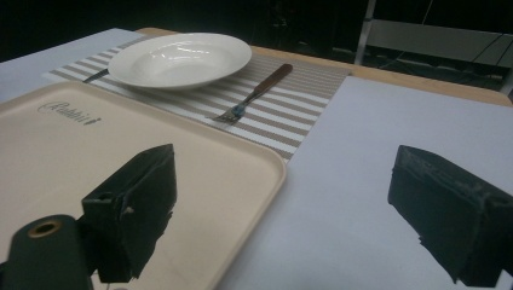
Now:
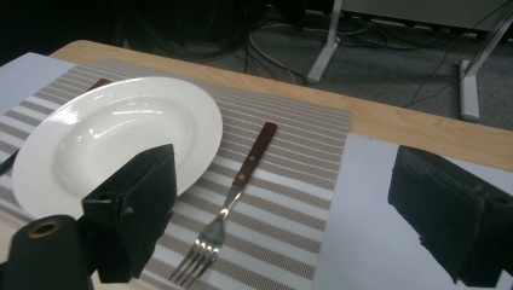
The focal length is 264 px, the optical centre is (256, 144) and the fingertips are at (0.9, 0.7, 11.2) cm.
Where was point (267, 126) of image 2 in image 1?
[285, 66]
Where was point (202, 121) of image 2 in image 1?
[236, 54]
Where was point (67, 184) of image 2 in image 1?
[142, 75]
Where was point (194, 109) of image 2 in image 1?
[232, 49]
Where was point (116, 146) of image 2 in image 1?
[177, 66]
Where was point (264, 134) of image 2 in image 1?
[281, 70]
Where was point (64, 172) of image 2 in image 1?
[140, 70]
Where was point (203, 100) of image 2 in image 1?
[240, 45]
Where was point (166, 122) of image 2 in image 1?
[211, 57]
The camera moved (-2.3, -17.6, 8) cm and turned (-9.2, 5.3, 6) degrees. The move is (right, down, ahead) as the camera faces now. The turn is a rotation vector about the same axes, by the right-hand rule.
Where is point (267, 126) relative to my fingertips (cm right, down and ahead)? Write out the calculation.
Same point in image 1: (285, 66)
Lens distortion: small
With the camera's turn undone = (285, 66) rotated by (9.2, -5.3, -6) degrees = (250, 16)
Disparity in y = 16 - 126 = -110 px
Pixels from centre = 16 - 144 = -128 px
Depth = (focal length * move down - pixels from centre * move ahead) / disparity = (264 * (-17.6) - (-128) * 8) / (-110) = (-4646.4 - (-1024)) / (-110) = -3622.4 / (-110) = 32.9 cm
Right of the camera = (x - centre x) * depth / focal length = (267 - 256) * 32.9 / 264 = 1.4 cm
Down from the camera = (y - centre y) * depth / focal length = (126 - 144) * 32.9 / 264 = -2.2 cm
Offset = (right, down, depth) - fingertips = (1.4, -2.2, 32.9) - (0.9, 0.7, 11.2) = (0.5, -2.9, 21.7) cm
Would closing now pinch that exact spot? no
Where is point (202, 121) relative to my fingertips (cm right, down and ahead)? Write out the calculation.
Same point in image 1: (236, 54)
Lens distortion: small
With the camera's turn undone = (236, 54) rotated by (9.2, -5.3, -6) degrees = (196, 6)
Disparity in y = 6 - 121 = -115 px
Pixels from centre = 6 - 144 = -138 px
Depth = (focal length * move down - pixels from centre * move ahead) / disparity = (264 * (-17.6) - (-138) * 8) / (-115) = (-4646.4 - (-1104)) / (-115) = -3542.4 / (-115) = 30.8 cm
Right of the camera = (x - centre x) * depth / focal length = (202 - 256) * 30.8 / 264 = -6.3 cm
Down from the camera = (y - centre y) * depth / focal length = (121 - 144) * 30.8 / 264 = -2.7 cm
Offset = (right, down, depth) - fingertips = (-6.3, -2.7, 30.8) - (0.9, 0.7, 11.2) = (-7.2, -3.4, 19.6) cm
Would closing now pinch that exact spot? no
